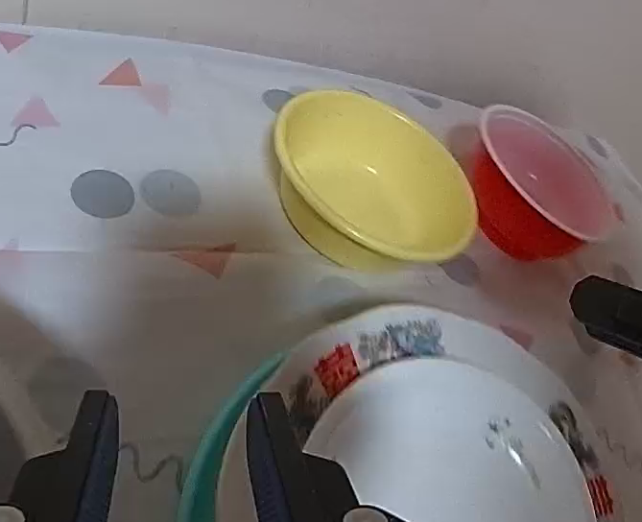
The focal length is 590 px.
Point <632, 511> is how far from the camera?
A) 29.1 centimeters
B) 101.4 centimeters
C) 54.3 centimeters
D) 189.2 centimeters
A
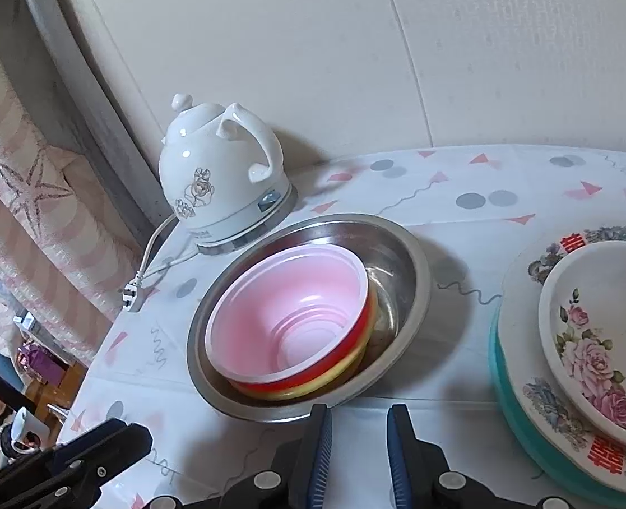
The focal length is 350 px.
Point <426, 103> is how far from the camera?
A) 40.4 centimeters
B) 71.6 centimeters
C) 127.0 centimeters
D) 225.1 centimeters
A
